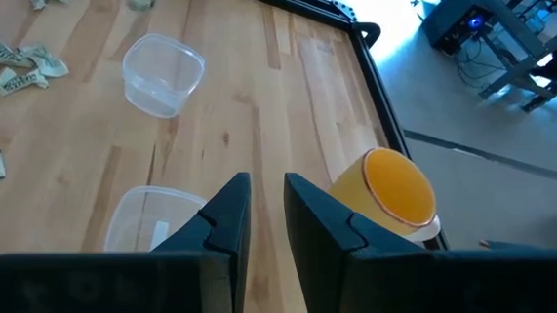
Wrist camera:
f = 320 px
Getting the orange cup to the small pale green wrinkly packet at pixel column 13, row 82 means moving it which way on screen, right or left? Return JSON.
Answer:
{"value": "left"}
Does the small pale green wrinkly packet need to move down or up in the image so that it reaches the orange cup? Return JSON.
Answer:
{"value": "down"}
